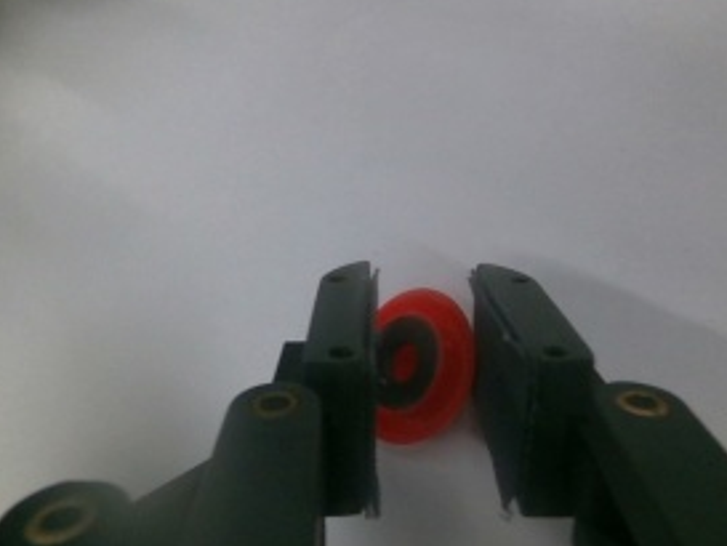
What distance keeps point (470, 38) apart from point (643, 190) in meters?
0.06

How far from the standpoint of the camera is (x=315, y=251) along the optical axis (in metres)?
0.14

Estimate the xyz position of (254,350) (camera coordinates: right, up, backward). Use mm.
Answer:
(-25, -18, -134)

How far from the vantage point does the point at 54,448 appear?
0.14m

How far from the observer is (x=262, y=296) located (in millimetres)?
140

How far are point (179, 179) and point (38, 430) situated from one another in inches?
2.98

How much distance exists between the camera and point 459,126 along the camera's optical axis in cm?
14.0

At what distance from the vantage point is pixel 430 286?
0.13 metres

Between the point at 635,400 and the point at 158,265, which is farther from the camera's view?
the point at 158,265

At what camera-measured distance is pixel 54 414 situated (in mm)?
147

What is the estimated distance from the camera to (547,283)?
117mm

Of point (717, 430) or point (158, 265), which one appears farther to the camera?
point (158, 265)

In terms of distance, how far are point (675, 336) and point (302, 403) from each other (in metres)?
0.07

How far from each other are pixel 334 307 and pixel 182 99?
4.83 inches

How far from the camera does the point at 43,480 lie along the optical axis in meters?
0.14

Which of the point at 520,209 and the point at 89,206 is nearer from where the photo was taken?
the point at 520,209

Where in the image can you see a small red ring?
(424, 366)

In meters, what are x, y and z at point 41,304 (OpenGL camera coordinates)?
(-0.092, -0.009, -0.166)
